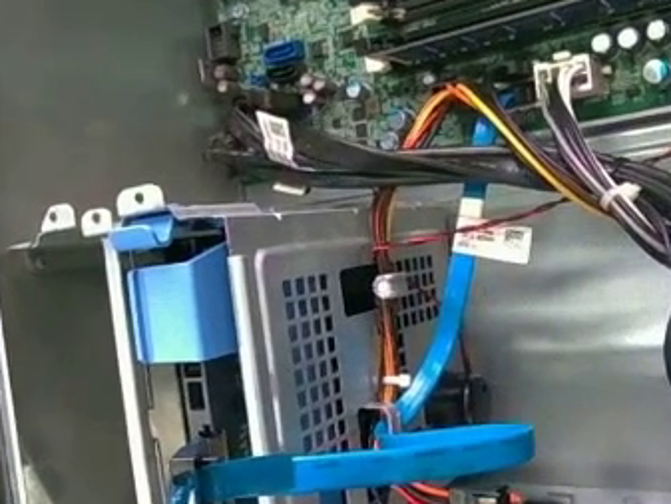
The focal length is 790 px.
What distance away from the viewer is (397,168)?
0.263 meters

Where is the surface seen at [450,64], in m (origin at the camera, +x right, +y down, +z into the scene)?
(0.045, -0.073, 0.309)

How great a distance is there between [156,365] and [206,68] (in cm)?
18.2

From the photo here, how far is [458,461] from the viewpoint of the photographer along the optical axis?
0.173 metres

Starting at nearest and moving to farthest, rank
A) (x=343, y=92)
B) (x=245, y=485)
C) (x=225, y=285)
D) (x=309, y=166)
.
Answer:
(x=245, y=485)
(x=225, y=285)
(x=309, y=166)
(x=343, y=92)

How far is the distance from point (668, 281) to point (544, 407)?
7.0 centimetres

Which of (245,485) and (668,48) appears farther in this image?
(668,48)

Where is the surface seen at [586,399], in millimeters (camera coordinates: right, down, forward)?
(99, 58, 315)

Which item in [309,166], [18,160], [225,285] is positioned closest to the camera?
[225,285]

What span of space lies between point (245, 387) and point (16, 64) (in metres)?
0.136

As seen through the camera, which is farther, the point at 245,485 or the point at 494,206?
the point at 494,206

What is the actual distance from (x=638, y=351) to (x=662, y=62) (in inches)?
4.24

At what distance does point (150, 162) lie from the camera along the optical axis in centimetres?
32.3

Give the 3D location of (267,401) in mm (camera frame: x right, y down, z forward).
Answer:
(-19, 41, 215)

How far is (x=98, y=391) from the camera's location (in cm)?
28.4

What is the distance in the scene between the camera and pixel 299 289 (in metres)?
0.237

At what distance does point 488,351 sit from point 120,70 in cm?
19.0

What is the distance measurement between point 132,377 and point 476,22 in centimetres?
17.9

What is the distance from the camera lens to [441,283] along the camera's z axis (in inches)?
12.19

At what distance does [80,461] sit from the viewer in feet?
0.876

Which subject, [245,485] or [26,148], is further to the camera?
[26,148]

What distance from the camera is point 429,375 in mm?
270

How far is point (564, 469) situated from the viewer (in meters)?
0.322
